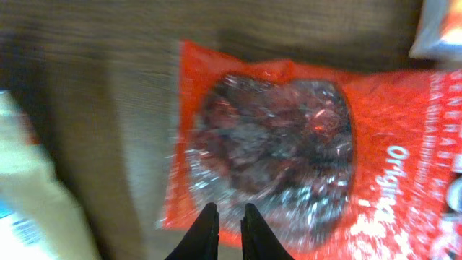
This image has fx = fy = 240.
**Question:** lateral/vertical alignment correction for the crinkly plastic wet-wipe packet located at column 369, row 159
**Answer:** 55 millimetres right / 22 millimetres up

**Question:** From the camera, how far is the crinkly plastic wet-wipe packet located at column 369, row 159?
**Answer:** 91 millimetres

